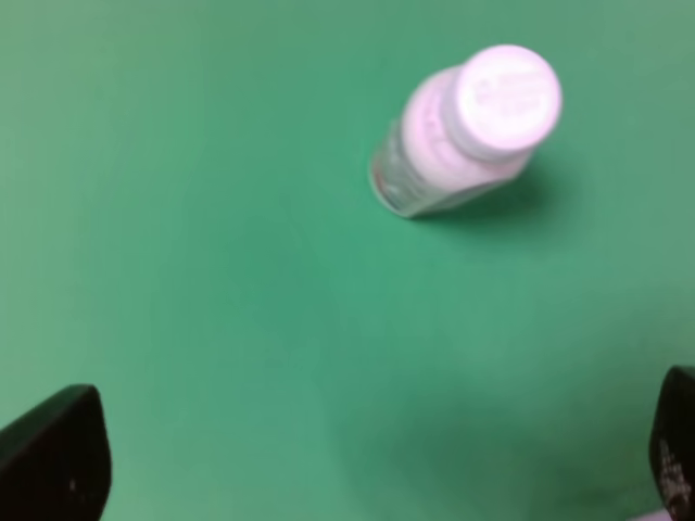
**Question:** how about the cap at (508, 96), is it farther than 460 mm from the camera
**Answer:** No

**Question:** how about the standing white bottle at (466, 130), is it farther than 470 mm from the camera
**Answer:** No

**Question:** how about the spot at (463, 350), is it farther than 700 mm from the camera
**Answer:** No

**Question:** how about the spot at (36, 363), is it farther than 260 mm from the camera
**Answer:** Yes

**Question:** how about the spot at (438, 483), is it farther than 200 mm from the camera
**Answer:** Yes

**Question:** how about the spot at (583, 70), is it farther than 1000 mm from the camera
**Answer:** No

